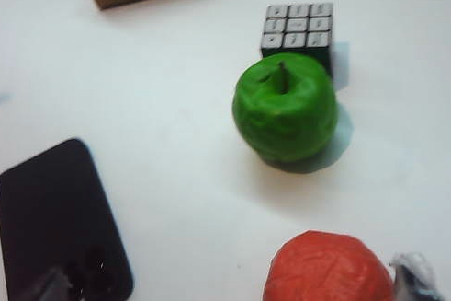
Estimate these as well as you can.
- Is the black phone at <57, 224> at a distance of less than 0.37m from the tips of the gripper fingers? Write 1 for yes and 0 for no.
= 1
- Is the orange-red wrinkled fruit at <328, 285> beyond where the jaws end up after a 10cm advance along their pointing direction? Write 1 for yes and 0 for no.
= 0
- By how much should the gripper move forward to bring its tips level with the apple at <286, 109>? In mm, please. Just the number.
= 178
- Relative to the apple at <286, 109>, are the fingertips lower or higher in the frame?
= lower
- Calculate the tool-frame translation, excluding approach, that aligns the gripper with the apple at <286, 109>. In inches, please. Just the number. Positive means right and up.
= (0.6, -2.5)
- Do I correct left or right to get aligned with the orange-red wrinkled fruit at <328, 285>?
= right
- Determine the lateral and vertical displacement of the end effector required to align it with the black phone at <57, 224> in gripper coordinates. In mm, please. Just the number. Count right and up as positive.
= (-158, -159)
